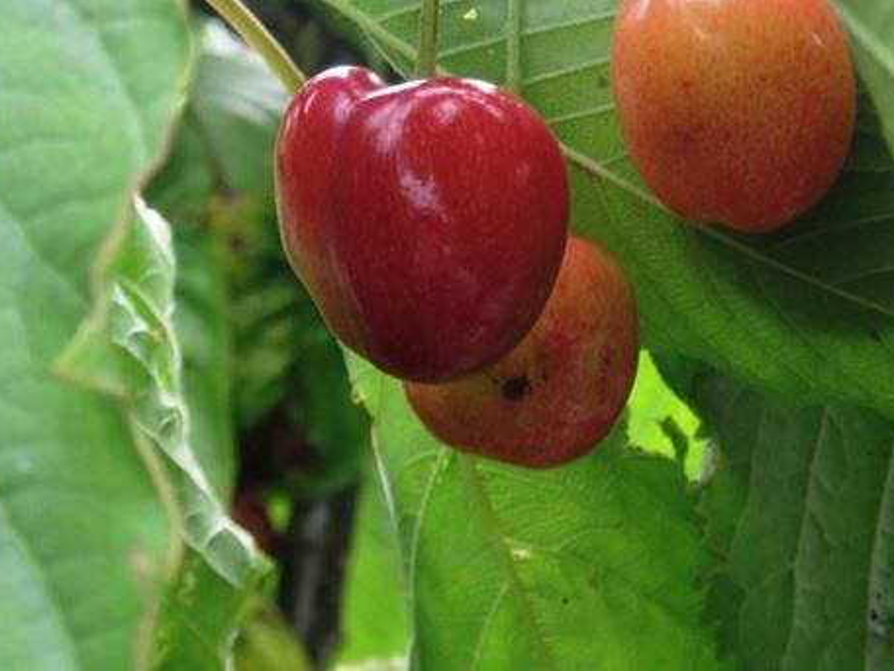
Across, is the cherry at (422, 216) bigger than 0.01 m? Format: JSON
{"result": true}
